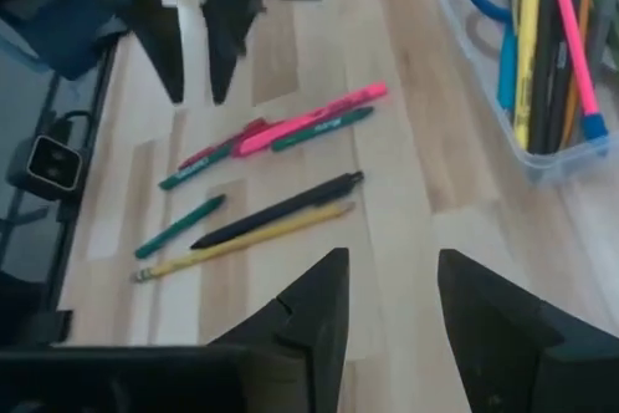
[request] From the camera's view, to sweep the pink marker near (257,142) away from the gripper, do you sweep to the left?
A) yes B) no
[reply] A
[request] Coming at the green marker near (208,208) from the side nearest the gripper: is that from the left or right in the image?
A) right B) left
[reply] A
